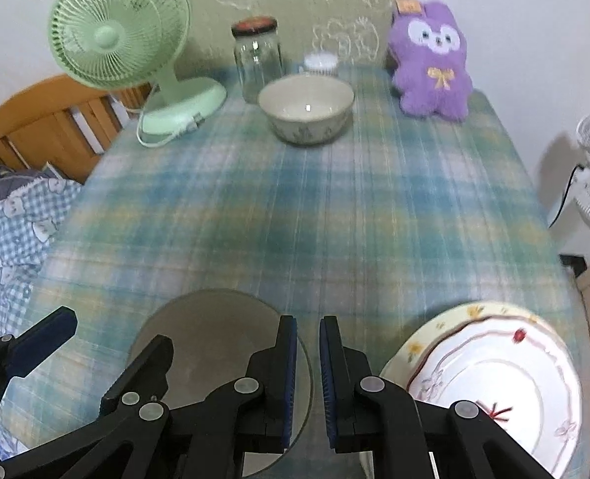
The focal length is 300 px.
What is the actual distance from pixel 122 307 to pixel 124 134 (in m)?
0.357

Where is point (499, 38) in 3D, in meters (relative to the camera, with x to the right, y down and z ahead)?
(0.386, -0.392, 0.387)

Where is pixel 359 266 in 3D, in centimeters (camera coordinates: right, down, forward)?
(6.5, 2.7, 29.9)

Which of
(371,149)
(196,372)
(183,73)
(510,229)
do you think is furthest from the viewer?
(183,73)

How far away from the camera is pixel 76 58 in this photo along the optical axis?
289mm

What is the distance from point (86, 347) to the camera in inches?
10.59

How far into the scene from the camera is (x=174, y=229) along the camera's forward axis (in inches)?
13.65

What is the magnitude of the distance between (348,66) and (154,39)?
36.7 centimetres

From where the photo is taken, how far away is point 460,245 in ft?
0.987

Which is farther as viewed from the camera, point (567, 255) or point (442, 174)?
point (567, 255)

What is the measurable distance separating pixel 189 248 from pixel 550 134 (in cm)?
82.2

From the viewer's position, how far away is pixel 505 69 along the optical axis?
439mm

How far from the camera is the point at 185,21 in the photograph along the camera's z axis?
0.307 m

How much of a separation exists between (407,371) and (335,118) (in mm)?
282

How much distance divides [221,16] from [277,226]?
44.7 cm

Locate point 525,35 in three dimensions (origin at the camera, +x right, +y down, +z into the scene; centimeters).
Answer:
(43.8, -40.2, 35.9)

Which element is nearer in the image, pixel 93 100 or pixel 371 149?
pixel 371 149

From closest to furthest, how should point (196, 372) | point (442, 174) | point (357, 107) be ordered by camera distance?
1. point (196, 372)
2. point (442, 174)
3. point (357, 107)

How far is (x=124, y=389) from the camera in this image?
0.087 meters

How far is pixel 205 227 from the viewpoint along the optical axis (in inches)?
13.53

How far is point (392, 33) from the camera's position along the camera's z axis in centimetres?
39.6

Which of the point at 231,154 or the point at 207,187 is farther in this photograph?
the point at 231,154

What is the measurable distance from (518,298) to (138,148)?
0.582 metres
